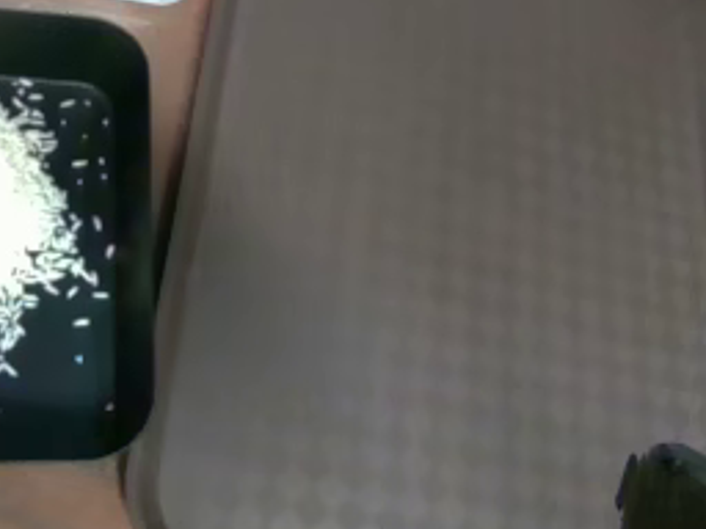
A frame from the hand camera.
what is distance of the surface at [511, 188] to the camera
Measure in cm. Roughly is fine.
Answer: 47
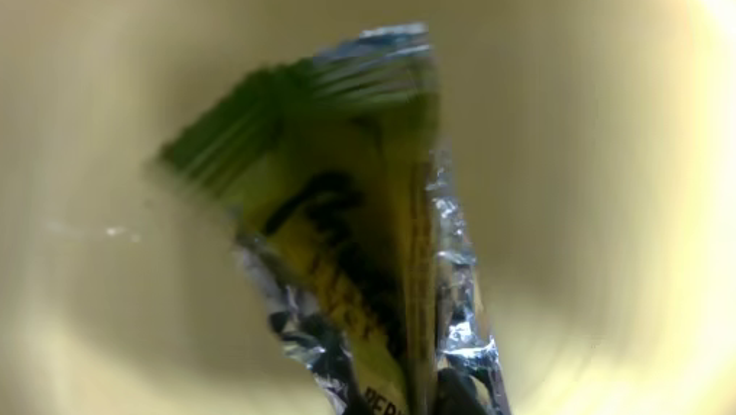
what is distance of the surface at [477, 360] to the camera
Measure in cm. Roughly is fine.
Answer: 10
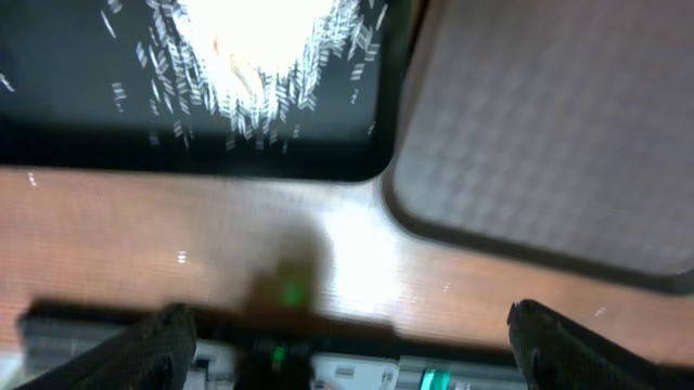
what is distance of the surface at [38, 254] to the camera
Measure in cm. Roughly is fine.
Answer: 27
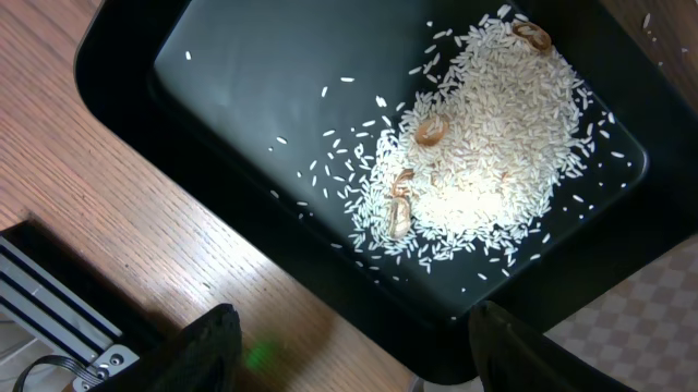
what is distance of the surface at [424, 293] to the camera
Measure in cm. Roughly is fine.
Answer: 24
